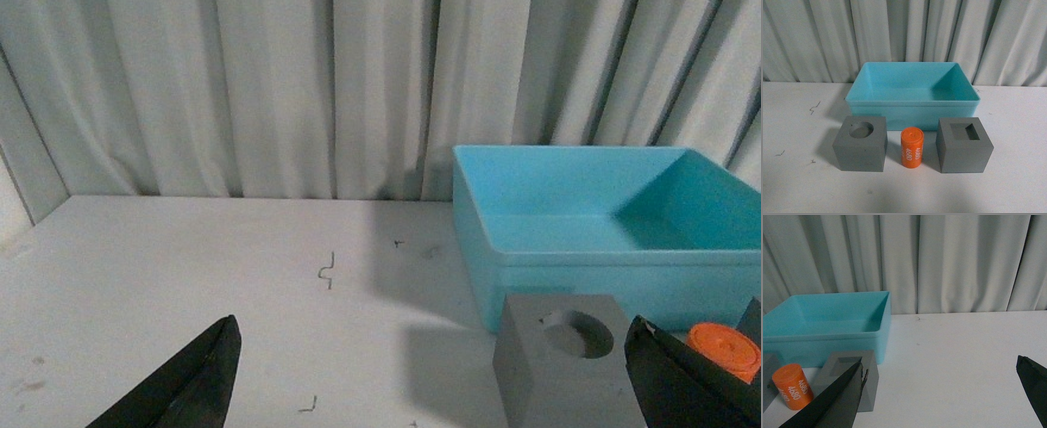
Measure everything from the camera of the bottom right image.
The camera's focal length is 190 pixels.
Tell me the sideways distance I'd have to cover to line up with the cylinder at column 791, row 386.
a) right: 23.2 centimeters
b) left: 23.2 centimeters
b
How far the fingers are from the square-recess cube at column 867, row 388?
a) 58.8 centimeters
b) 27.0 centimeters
b
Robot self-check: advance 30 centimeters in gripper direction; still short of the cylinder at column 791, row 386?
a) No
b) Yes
a
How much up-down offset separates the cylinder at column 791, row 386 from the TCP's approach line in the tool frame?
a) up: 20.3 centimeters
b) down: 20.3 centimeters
b
